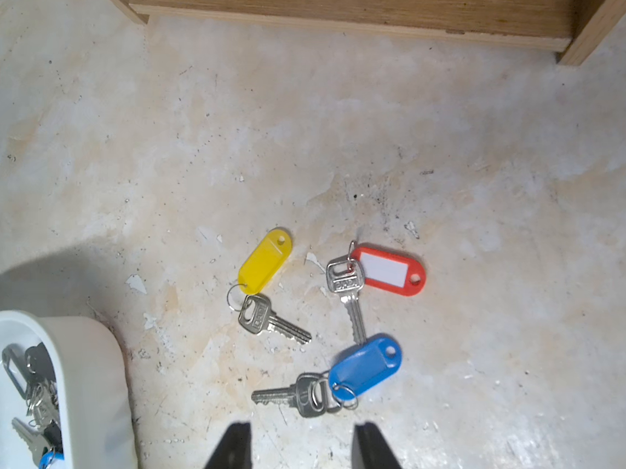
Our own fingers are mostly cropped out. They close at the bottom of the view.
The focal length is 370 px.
Camera view: the blue-tagged key near [375, 362] left or right of the gripper? Reply in plain English. The blue-tagged key near [375, 362] is positioned to the gripper's right.
How far are the gripper fingertips from the yellow-tagged key near [273, 250]? Reply in plain English. Distance from the fingertips to the yellow-tagged key near [273, 250]: 16.4cm.
depth from camera for the blue-tagged key near [375, 362]
Reply in plain English. The distance between the lens and the blue-tagged key near [375, 362] is 22.6cm.
How far should the hand move laterally to line up with the red-tagged key near [393, 271]? Reply in plain English. The lateral shift required before the jaws line up with the red-tagged key near [393, 271] is 6.5cm to the right.
How far ahead of your fingertips is the red-tagged key near [393, 271], counting only the way the gripper faces? Reply in plain English. To be level with the red-tagged key near [393, 271], the gripper must still advance 13.3cm.
